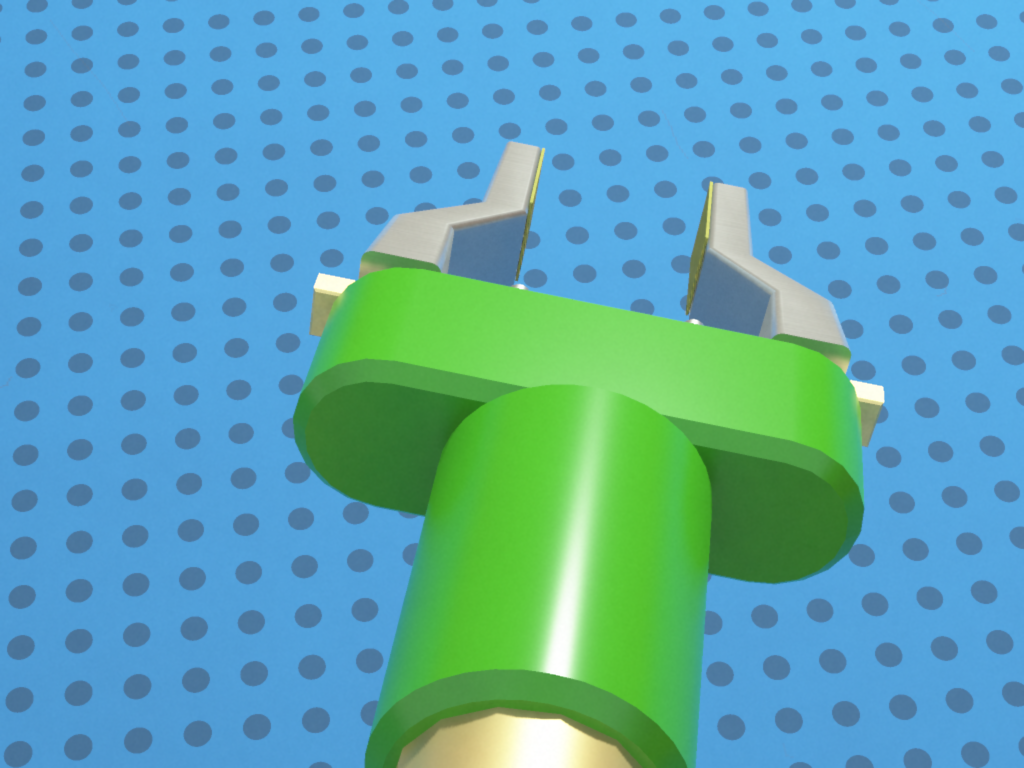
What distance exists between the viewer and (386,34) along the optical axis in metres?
0.842

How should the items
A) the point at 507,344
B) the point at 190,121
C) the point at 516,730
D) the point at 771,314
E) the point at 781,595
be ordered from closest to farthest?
the point at 516,730, the point at 507,344, the point at 771,314, the point at 781,595, the point at 190,121

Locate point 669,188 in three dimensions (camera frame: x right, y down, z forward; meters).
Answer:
(0.068, -0.084, 0.791)

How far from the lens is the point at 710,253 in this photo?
38.2 cm

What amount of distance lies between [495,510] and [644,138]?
0.536m

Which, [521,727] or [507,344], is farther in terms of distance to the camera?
[507,344]

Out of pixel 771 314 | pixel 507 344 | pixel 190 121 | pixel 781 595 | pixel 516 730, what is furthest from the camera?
pixel 190 121

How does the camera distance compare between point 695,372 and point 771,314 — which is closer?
point 695,372

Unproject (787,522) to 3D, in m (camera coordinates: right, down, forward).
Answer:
(0.049, 0.025, 0.330)

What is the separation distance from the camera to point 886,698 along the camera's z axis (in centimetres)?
65.5

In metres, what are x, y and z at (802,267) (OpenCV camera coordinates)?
(0.121, -0.049, 0.767)

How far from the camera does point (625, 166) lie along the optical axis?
0.798m

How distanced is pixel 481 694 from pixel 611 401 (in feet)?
0.225

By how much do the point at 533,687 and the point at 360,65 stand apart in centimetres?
60.5

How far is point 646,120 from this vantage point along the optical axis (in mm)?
813

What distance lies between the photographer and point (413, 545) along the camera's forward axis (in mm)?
689

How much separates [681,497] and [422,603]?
0.162ft

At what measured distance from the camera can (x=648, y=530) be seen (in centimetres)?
29.1

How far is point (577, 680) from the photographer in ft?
0.852

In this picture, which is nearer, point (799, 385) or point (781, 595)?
point (799, 385)

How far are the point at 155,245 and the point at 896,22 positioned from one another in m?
0.354

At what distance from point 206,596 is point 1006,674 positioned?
0.292 meters

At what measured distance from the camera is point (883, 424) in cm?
72.2
